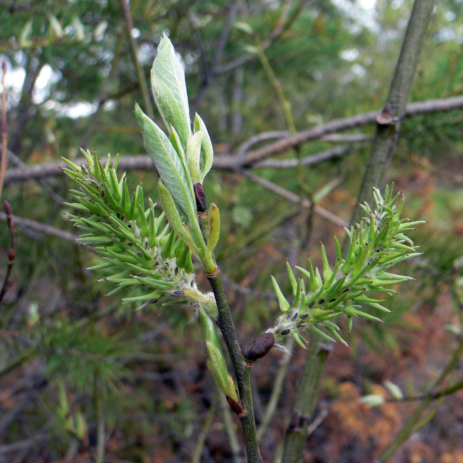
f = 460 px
Query: I'm wondering whether the unfurling leaf at column 171, row 90 is less wide than 2 cm. Yes or no?
Result: Yes
Query: Edge to edge, how wide is the green catkin at column 349, row 275? Tell me briefly.
Result: roughly 2.1 cm
Query: How long is the green catkin at column 349, row 275 in reality? Tell me briefly.
Result: I'd say 4.0 cm.
Query: Give me the longest visible dimension of the silvery hairy leaf at column 167, row 164. Tell me briefly.
Result: Around 2.6 cm, longest side.
Query: Longest side of the unfurling leaf at column 171, row 90 — how long? Tell me briefly.
Result: I'd say 2.4 cm.
Query: Need to know how long the green foliage at column 178, row 152 is before moving on. Tell me briefly.
Result: 4.9 cm, roughly.
Query: Let me know the depth of the green foliage at column 178, row 152. Tell me briefly.
Result: The green foliage at column 178, row 152 sits about 9.9 cm away.
Query: How far is the green catkin at column 349, row 275 to the silvery hairy leaf at column 167, row 164? Tell me briefly.
Result: approx 4.7 cm
